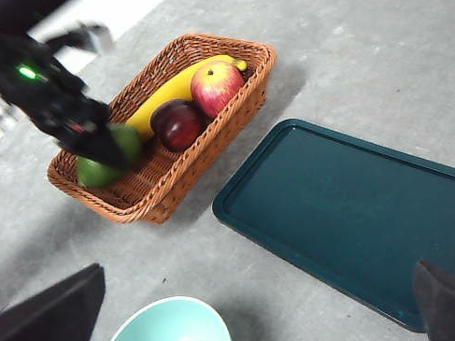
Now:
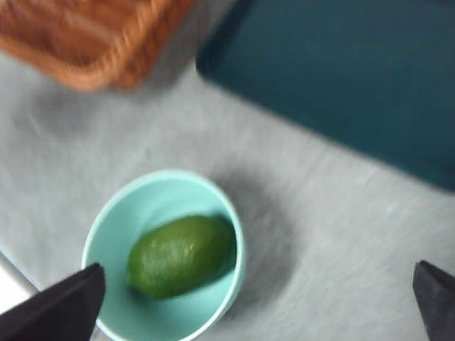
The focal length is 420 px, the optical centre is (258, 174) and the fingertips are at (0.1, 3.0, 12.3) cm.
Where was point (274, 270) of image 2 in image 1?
out of view
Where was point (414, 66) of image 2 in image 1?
[388, 218]
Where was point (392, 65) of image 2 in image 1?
[371, 216]
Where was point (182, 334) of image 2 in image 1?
out of view
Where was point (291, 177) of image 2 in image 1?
[283, 307]
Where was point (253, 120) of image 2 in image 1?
[255, 254]
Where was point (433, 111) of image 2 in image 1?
[402, 257]
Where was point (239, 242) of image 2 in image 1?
out of view
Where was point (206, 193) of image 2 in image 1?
[208, 318]
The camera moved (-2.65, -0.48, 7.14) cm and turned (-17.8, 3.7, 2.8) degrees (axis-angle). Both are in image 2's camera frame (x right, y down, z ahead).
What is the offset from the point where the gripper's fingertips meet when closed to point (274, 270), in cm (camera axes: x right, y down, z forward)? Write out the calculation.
In image 1: out of view, so can't triangulate
Depth ~ 31.6 cm
Right of the camera = (x - centre x) * depth / focal length = (274 - 258) * 31.6 / 420 = 1.2 cm
Down from the camera = (y - centre y) * depth / focal length = (270 - 174) * 31.6 / 420 = 7.2 cm
Offset = (right, down, depth) - fingertips = (1.2, 7.2, 31.6) - (0.1, 3.0, 12.3) = (1.1, 4.2, 19.3) cm
Would closing now pinch that exact spot? no
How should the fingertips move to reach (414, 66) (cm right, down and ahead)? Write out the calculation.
In image 1: (388, 218)
Lens distortion: small
Without the rotation = (388, 218) rotated by (17.8, -3.7, -2.8) degrees = (359, 81)
Shift in x = 359 - 414 = -55 px
Pixels from centre = 359 - 258 = 101 px
Depth = (focal length * move right - pixels from centre * move ahead) / shift = (420 * (-2.65) - 101 * 7.14) / (-55) = (-1113 - 721.14) / (-55) = -1834.14 / (-55) = 33.3 cm
Right of the camera ~ 12.2 cm
Down from the camera ~ -8.5 cm
Offset = (right, down, depth) - fingertips = (12.2, -8.5, 33.3) - (0.1, 3.0, 12.3) = (12.1, -11.5, 21.0) cm
Would closing now pinch that exact spot? no
